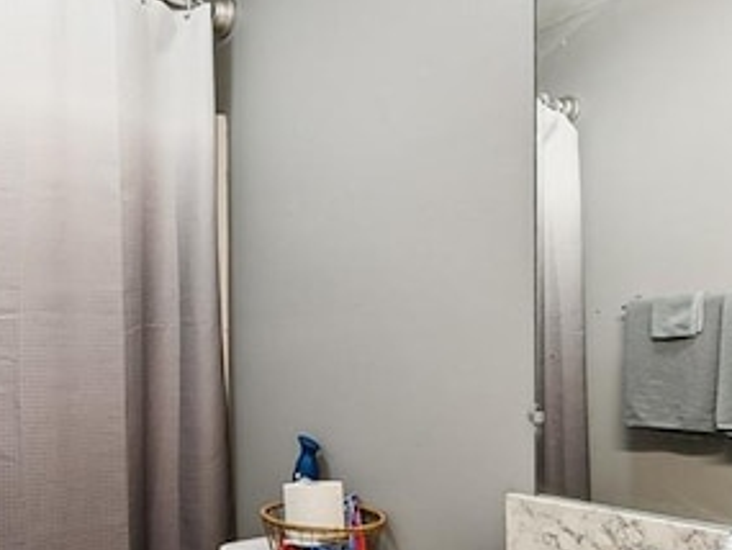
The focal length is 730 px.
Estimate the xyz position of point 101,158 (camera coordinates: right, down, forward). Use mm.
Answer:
(-622, -276, 1664)

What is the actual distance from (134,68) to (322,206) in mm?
611

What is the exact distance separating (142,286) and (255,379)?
0.37 metres

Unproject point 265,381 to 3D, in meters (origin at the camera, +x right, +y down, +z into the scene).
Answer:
(-0.25, 0.27, 1.80)

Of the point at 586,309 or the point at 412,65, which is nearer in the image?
the point at 586,309

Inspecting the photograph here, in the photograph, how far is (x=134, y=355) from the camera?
1.73 m

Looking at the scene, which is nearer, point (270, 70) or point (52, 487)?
point (52, 487)

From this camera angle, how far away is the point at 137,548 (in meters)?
1.70

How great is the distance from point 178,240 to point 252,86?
44 cm

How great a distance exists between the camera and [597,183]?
124cm

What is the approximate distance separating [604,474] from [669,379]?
0.55 ft

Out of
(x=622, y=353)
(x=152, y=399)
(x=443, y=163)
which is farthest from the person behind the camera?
(x=152, y=399)

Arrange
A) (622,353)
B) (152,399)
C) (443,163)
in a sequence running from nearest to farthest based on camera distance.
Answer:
(622,353), (443,163), (152,399)

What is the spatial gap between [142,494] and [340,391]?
59 cm

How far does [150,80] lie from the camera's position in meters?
1.84

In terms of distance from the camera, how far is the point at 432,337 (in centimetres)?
141

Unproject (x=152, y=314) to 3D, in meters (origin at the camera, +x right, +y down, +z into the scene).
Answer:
(-0.53, 0.10, 1.75)

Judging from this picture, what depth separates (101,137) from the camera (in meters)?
1.67

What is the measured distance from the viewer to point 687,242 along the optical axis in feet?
3.77

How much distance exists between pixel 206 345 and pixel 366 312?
1.63ft

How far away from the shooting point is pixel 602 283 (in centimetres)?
123

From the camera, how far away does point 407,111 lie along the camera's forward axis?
150 centimetres

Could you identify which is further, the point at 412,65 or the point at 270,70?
the point at 270,70
